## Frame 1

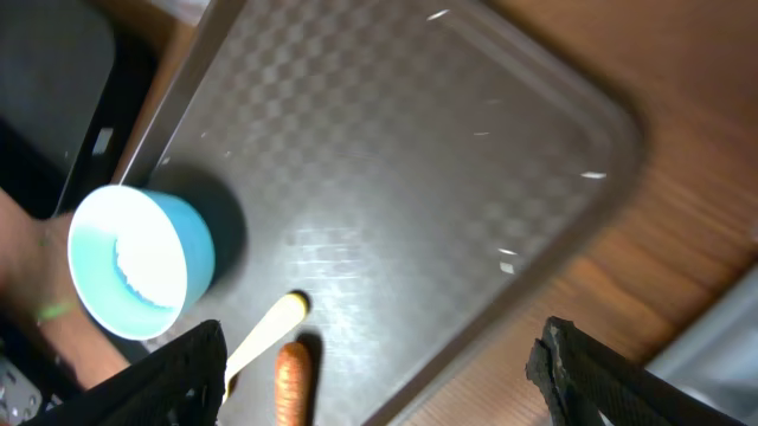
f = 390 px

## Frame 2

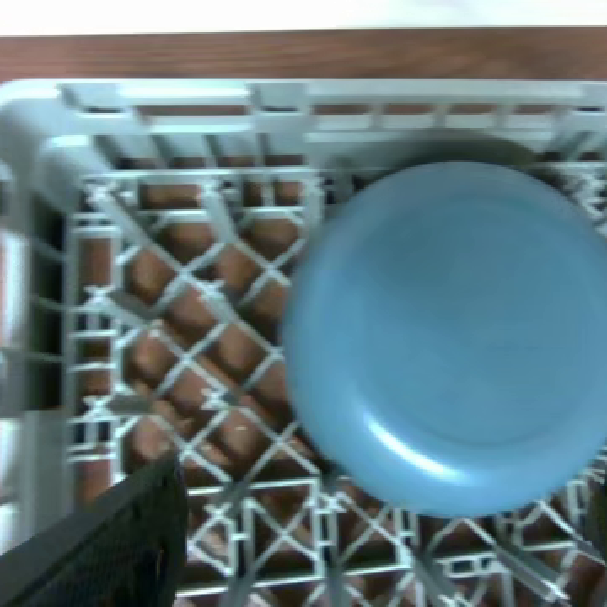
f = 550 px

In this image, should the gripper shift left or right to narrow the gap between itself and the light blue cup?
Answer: right
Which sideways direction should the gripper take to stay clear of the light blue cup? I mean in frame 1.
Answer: right
